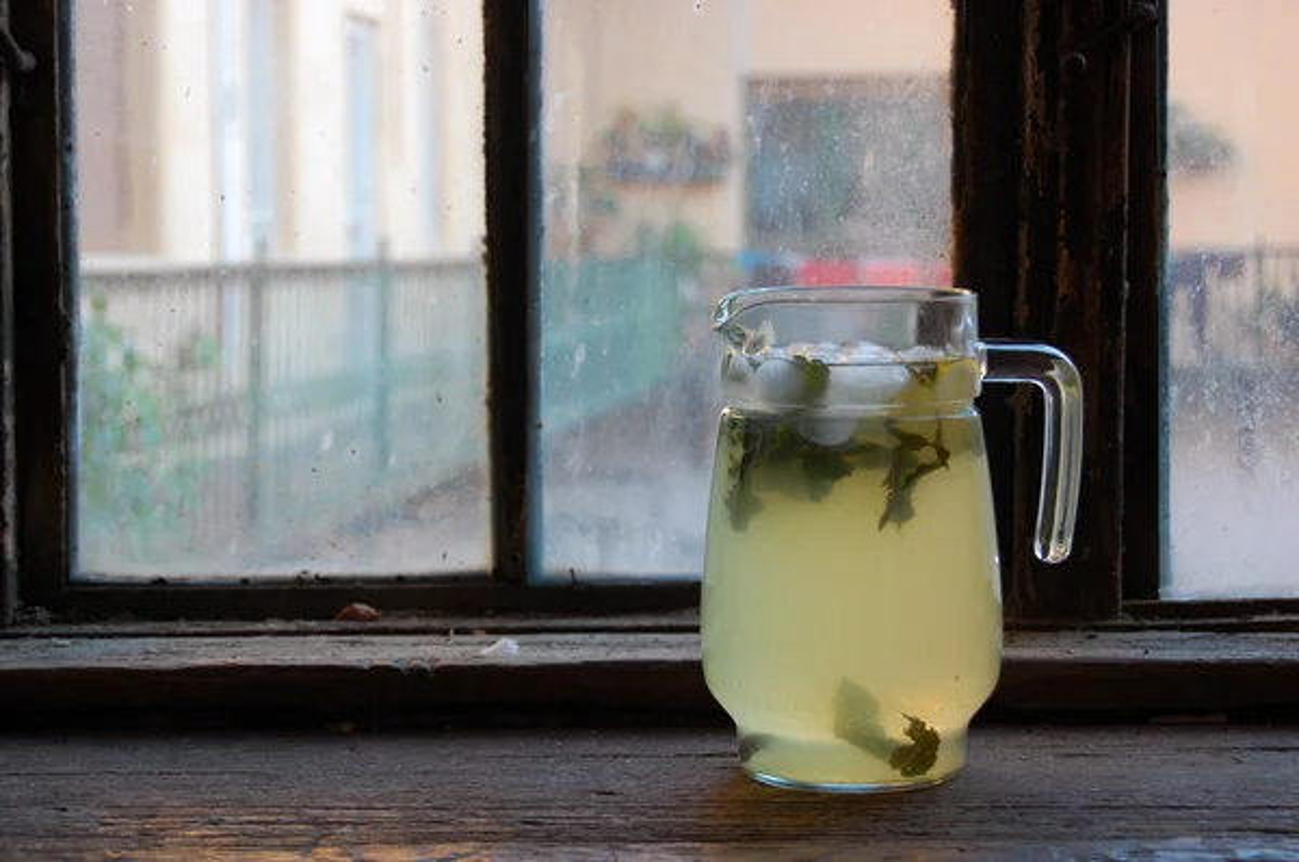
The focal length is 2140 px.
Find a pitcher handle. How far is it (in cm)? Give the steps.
Location: (1057, 434)
Edges: (1031, 343), (1068, 555)
Apparent span = sqrt((1068 - 1031)**2 + (555 - 343)**2) = 215 px
Actual span ~ 9.7 cm
Distance = focal length * actual span / apparent span = 2140 * 9.7 / 215 = 96.5 cm
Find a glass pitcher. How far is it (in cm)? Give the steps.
Location: (862, 527)
Edges: (836, 787), (888, 289)
Apparent span = sqrt((888 - 836)**2 + (787 - 289)**2) = 501 px
Actual span ~ 21.3 cm
Distance = focal length * actual span / apparent span = 2140 * 21.3 / 501 = 91.0 cm
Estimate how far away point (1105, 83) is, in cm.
109.9
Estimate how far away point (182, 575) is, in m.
1.182
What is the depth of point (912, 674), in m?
0.904
